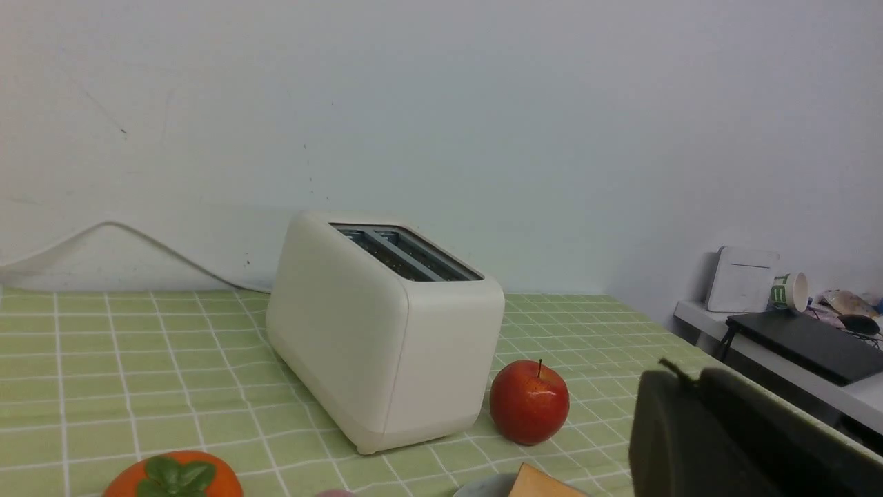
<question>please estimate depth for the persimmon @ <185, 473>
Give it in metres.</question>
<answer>0.380 metres.</answer>
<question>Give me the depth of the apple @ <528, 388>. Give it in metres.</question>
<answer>0.609 metres.</answer>
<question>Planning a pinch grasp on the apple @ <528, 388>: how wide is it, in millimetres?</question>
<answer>78 millimetres.</answer>
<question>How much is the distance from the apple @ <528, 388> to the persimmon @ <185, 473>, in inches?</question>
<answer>13.0 inches.</answer>
